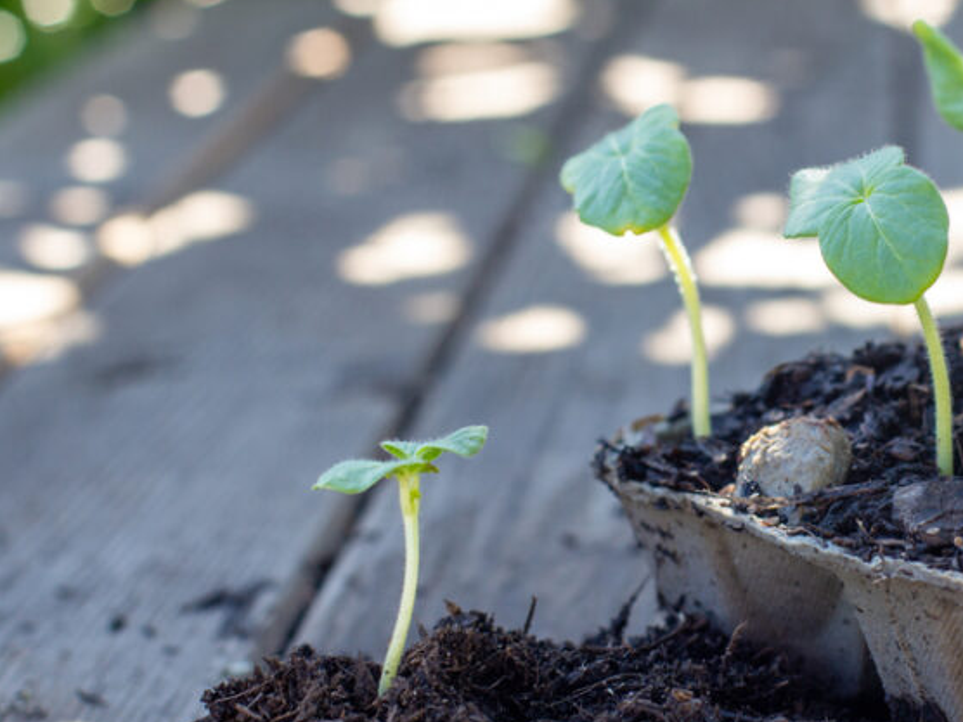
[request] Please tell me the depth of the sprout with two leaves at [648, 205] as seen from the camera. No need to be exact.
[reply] 36 centimetres
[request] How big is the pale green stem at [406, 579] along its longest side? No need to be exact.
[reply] 3 centimetres
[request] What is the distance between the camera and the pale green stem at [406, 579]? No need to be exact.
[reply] 36 centimetres
